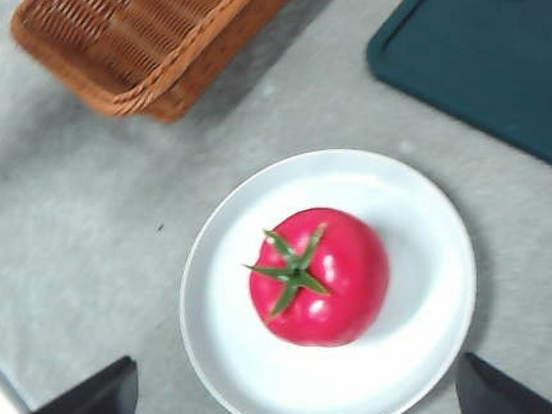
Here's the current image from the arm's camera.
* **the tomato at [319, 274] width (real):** 0.073 meters
